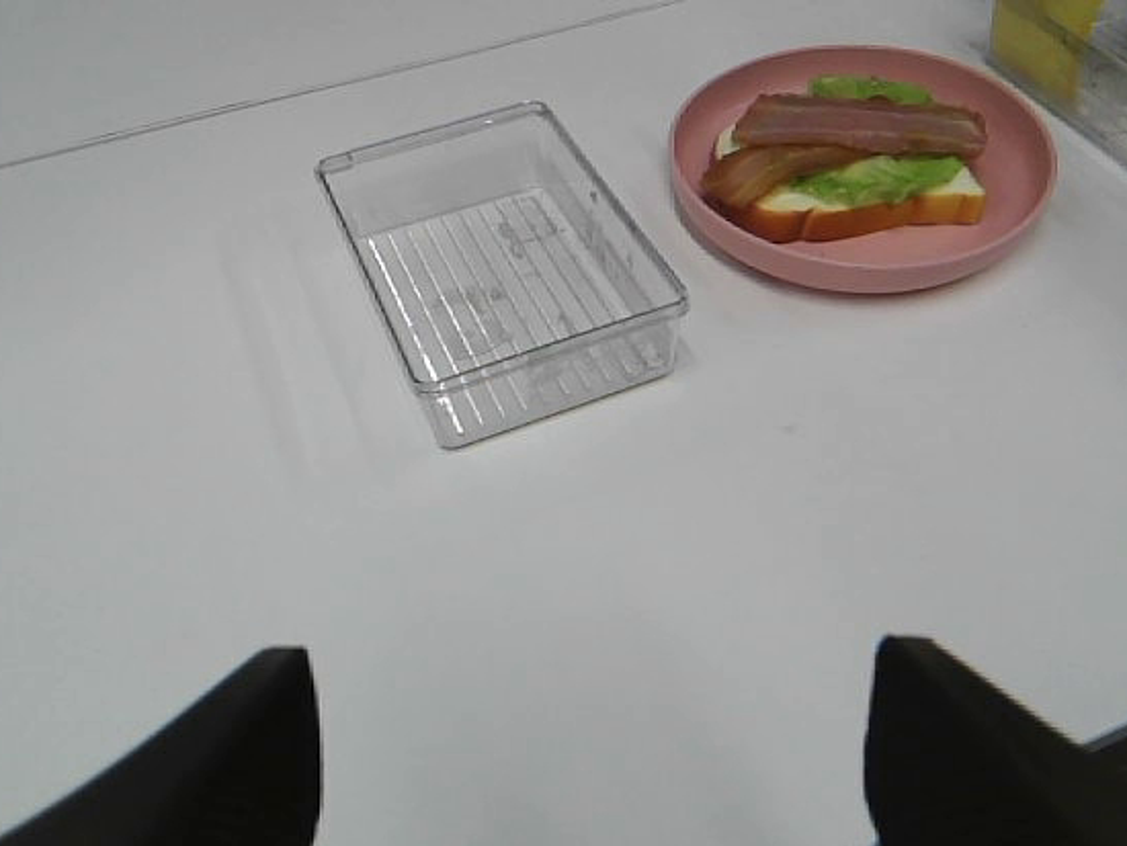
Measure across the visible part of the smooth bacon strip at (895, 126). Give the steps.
Physical size: about 13.4 cm
Edges: (741, 118), (984, 132)
Size in pixels = sqrt((984 - 741)^2 + (132 - 118)^2) = 243 px
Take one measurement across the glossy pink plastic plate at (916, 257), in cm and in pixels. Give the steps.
Physical size: about 20.3 cm
Edges: (673, 170), (1054, 170)
Size in pixels = 1054 - 673 = 381 px
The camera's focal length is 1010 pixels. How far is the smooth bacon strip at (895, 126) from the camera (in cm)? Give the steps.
Depth = focal length * physical size / size in pixels = 1010 * 13.4 / 243 = 55.7 cm
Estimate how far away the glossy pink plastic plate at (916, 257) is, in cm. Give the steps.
Depth = focal length * physical size / size in pixels = 1010 * 20.3 / 381 = 53.8 cm
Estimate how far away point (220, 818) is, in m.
0.09
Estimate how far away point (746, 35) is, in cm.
70.5
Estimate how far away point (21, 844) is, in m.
0.08
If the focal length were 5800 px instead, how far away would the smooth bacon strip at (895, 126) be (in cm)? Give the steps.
Depth = focal length * physical size / size in pixels = 5800 * 13.4 / 243 = 319.8 cm
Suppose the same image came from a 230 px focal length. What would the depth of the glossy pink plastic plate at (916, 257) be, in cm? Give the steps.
Depth = focal length * physical size / size in pixels = 230 * 20.3 / 381 = 12.3 cm
